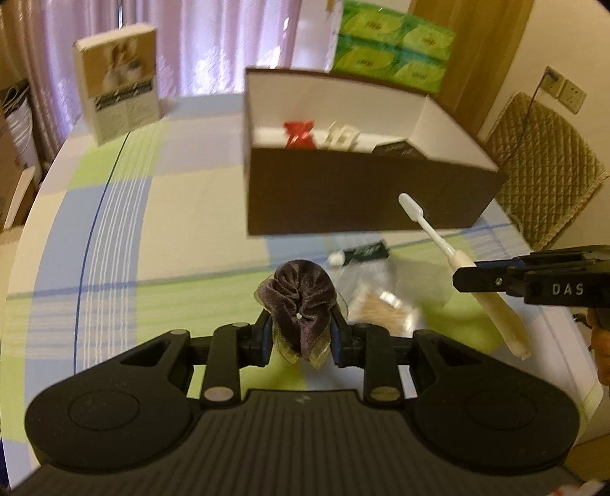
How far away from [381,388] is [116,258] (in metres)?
0.31

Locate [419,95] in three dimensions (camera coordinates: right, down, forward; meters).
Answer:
(0.219, -0.278, 0.450)

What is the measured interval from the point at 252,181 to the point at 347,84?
0.971 feet

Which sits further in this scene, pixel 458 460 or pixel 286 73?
pixel 286 73

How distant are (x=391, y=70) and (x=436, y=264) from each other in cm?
43.8

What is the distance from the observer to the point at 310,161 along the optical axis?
0.806 feet

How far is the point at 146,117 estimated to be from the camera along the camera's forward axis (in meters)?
0.42

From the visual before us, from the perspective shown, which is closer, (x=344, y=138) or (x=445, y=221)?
(x=445, y=221)

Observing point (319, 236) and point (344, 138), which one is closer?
point (319, 236)

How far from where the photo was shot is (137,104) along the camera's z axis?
383 millimetres

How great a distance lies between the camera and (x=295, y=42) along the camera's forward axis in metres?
1.12

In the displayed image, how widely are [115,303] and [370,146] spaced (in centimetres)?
46.3

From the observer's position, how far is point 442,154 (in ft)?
1.46

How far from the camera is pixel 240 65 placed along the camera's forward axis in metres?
1.16

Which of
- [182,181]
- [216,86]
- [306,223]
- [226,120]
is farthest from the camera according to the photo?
[216,86]

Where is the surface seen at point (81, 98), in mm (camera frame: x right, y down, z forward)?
(-387, -252, 330)

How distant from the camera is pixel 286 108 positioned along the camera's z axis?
0.44 metres

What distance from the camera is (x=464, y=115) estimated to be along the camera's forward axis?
807 mm

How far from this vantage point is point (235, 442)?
1.73 inches

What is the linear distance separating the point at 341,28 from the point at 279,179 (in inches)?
16.65

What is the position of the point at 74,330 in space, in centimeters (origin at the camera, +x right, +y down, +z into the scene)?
(-23.0, 8.8, 20.6)

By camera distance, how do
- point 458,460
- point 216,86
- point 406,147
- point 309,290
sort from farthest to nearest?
point 216,86
point 406,147
point 309,290
point 458,460

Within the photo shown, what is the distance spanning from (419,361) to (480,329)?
0.924 ft
